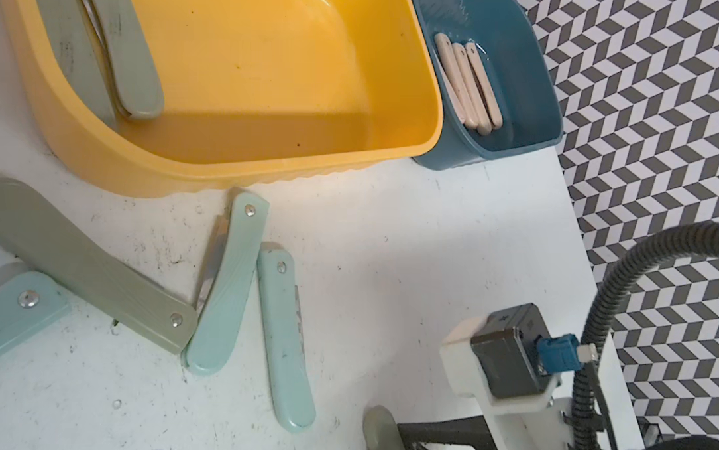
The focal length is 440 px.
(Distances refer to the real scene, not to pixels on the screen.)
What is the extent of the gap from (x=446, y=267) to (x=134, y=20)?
29.8 cm

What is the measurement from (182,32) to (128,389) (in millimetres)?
189

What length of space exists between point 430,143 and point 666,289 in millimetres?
561

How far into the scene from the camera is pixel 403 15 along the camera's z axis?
332 mm

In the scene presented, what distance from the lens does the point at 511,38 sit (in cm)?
52.2

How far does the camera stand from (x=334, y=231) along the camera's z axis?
12.68 inches

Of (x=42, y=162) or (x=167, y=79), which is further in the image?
(x=167, y=79)

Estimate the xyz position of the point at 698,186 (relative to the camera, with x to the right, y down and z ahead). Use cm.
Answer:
(47.2, -5.2, 61.4)

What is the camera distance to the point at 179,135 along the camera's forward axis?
0.251 m

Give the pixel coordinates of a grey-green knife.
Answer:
[85, 261]

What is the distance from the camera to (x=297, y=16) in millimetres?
339

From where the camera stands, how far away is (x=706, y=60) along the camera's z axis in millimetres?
581

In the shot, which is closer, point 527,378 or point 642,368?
point 527,378

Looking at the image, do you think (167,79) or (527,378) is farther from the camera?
(167,79)

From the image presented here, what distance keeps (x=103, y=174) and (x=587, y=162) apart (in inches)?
27.79

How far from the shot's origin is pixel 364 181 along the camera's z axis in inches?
14.00

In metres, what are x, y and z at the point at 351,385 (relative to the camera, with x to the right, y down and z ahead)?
(-0.005, 0.099, 0.300)

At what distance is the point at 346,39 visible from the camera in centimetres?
36.7
